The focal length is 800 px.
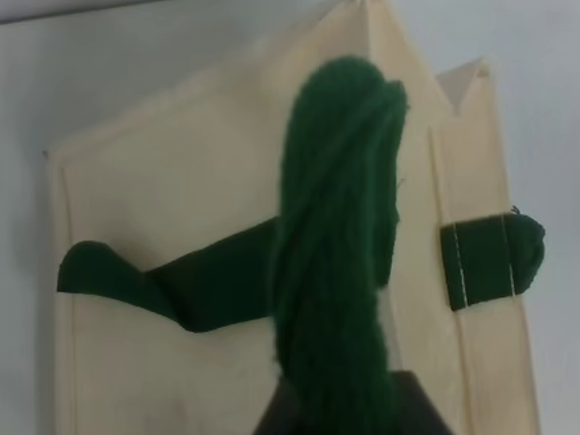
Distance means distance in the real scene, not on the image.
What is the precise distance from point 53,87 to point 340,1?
18.5 centimetres

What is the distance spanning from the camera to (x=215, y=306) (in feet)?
1.425

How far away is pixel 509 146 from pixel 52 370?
307 mm

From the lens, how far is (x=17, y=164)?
0.489 metres

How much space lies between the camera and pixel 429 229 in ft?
1.555

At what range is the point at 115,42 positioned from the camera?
51.0 cm

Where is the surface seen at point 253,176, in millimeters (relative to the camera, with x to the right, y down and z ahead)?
(-21, -23, 458)

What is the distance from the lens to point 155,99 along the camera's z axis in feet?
1.612

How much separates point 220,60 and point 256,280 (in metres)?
0.155

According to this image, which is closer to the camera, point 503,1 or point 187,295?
point 187,295

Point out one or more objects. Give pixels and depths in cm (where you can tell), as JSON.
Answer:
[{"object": "bag", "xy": [159, 378], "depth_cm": 44.8}, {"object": "handle", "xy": [338, 243]}]

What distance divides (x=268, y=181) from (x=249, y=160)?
1.8cm

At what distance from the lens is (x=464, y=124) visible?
1.641 ft

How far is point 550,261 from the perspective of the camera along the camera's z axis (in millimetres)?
493

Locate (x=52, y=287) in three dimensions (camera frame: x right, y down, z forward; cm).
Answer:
(-13.8, 4.1, 47.4)

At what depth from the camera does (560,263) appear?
1.617 feet
